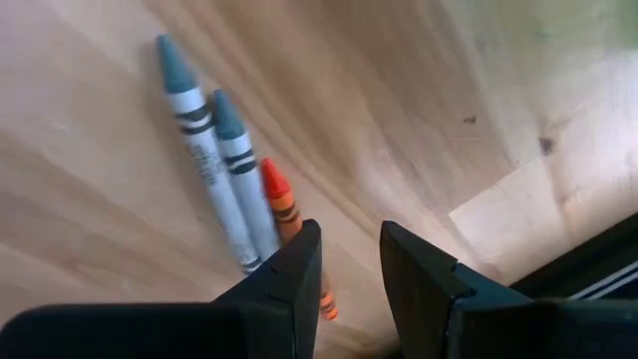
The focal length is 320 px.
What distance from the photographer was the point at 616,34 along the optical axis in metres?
0.106

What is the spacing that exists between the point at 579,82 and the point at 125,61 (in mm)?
145

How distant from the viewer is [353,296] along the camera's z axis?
16.0cm

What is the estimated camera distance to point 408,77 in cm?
9.9

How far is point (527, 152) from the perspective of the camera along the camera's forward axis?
0.423 feet

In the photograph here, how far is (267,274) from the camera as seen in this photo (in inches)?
2.67

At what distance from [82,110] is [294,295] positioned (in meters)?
0.074

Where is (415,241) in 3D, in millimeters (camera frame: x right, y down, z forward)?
(25, 17, 88)

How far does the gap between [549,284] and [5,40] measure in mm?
245

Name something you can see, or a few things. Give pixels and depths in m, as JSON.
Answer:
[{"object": "pale wooden plank table", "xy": [419, 111], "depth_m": 0.107}]

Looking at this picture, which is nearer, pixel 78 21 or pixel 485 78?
pixel 78 21

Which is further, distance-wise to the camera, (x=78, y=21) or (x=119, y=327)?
(x=78, y=21)

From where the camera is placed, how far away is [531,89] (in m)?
0.112

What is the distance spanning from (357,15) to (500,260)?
149 millimetres

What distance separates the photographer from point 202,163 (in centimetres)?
9.3

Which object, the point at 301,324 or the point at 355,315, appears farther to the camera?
the point at 355,315

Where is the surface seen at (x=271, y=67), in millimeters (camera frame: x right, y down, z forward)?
(-15, -31, 88)

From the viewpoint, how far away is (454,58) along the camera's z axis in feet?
0.323
